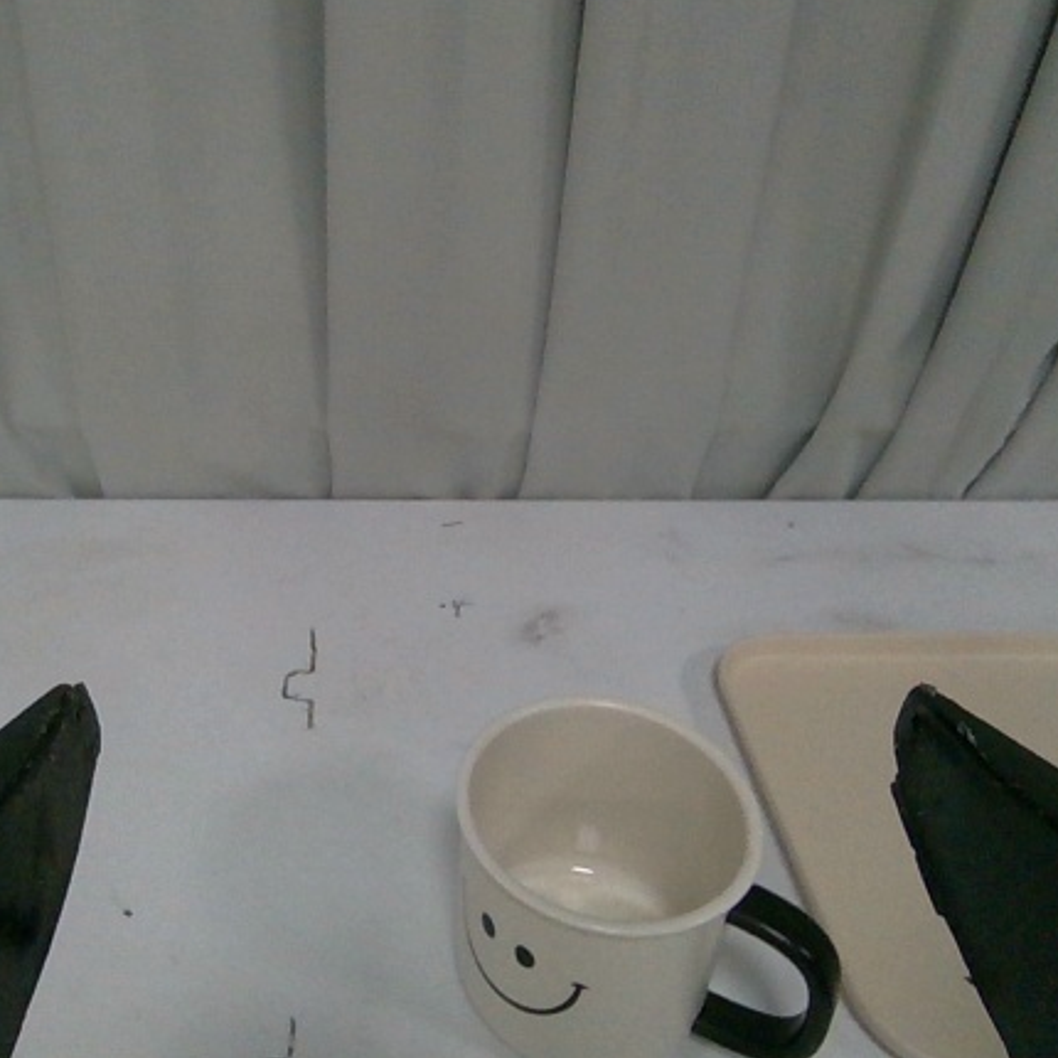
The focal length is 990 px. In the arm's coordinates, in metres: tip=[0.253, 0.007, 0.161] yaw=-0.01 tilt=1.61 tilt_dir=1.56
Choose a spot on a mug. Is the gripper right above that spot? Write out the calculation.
Mug: pixel (604, 889)
Where the gripper would land: below the image
Offset right in the image ≈ 0.083 m
Offset up in the image ≈ 0.186 m
Image right, in the arm's axes = (cos(yaw), sin(yaw)) = (cos(-0.01), sin(-0.01)) = (1.000, -0.010)
Image up, in the arm's axes = (-sin(yaw), cos(yaw)) = (0.010, 1.000)
Move = offset right × image right + offset up × image up = 0.083 × (1.000, -0.010) + 0.186 × (0.010, 1.000) = (0.085, 0.185) m
New position = tip + move = (0.253, 0.007) + (0.085, 0.185) = (0.338, 0.192) m
Length of the move = √(0.085² + 0.185²) = 0.204 m
Lined up (within 0.02 m)? 0.204 ≥ 0.02, so no
